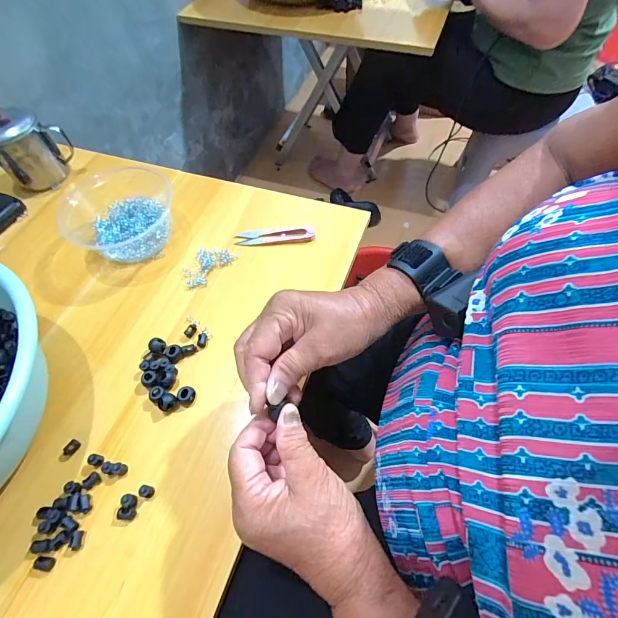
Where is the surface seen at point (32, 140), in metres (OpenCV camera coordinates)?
(-0.383, -0.232, 0.506)

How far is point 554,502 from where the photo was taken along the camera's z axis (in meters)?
0.15

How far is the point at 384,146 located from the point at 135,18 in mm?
882

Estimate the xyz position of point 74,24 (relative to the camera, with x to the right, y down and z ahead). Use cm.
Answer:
(-39.9, -48.3, 62.1)

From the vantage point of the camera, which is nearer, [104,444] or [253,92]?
[104,444]

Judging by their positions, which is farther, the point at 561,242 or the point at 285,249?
the point at 285,249

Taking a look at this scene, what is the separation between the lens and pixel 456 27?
2.755 ft

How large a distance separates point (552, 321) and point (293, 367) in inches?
6.35

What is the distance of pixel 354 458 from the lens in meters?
0.78

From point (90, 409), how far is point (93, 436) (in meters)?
0.03

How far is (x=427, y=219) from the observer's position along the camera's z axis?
1153 mm

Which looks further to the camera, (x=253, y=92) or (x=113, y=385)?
(x=253, y=92)

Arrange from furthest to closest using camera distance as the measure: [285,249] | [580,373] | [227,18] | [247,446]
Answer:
[227,18], [285,249], [247,446], [580,373]

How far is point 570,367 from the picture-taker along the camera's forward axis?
0.17 metres

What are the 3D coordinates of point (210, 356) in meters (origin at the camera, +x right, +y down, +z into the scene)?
(-0.107, 0.051, 0.395)

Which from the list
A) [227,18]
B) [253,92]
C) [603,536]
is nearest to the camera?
[603,536]

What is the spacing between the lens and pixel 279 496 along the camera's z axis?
9.43 inches

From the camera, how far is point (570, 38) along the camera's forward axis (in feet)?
2.34

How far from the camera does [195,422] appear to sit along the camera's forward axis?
360mm

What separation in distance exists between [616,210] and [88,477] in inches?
17.09

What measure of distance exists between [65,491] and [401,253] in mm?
359

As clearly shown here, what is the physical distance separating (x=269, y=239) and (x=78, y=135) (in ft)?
1.68

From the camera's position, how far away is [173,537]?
311mm
